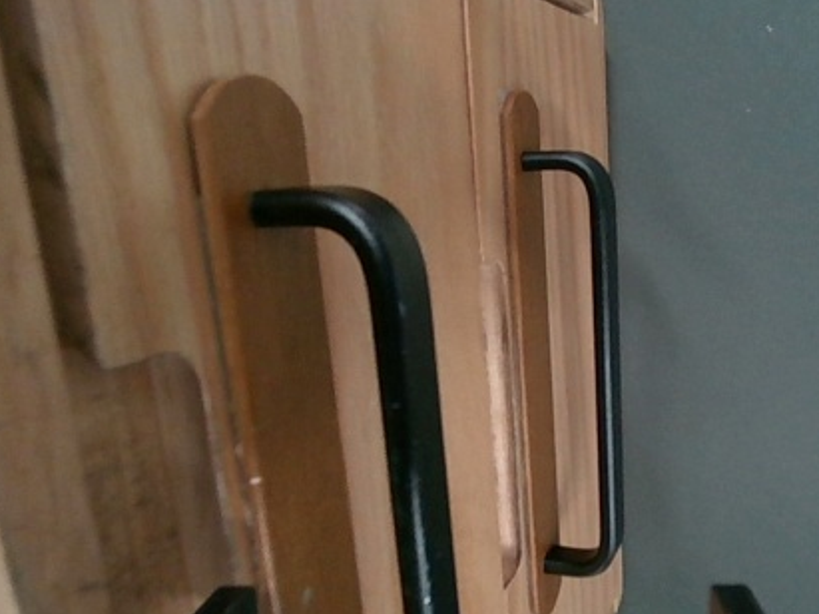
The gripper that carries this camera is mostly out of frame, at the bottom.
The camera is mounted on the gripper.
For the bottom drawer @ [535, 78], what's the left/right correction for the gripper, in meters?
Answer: right: 0.013 m
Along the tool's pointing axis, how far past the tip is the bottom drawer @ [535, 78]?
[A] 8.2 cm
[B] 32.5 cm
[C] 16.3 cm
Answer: C
